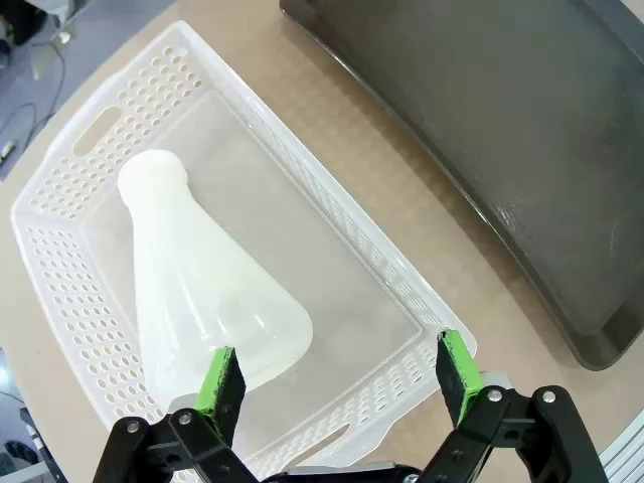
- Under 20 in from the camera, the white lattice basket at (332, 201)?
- yes
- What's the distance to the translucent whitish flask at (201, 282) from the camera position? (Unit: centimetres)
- It's about 18.9 cm away.
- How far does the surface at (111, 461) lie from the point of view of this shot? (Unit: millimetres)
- Roughly 74 mm from the viewpoint.
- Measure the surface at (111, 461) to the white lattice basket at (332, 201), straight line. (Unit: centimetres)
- ~15.9 cm
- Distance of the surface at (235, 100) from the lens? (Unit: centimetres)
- 23.9 cm.
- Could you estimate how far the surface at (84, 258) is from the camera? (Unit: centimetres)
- Estimated at 27.6 cm.
